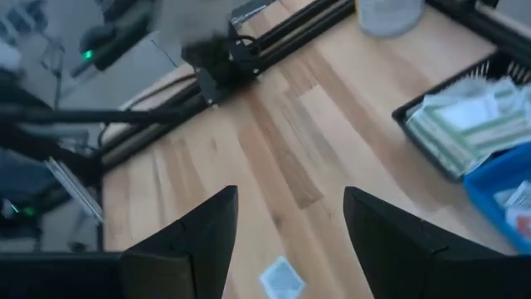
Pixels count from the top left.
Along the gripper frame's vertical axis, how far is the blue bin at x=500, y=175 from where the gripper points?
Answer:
down 7 cm
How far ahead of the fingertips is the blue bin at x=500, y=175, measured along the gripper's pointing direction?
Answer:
approximately 17 cm
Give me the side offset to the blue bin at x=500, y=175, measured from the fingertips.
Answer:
right 25 cm
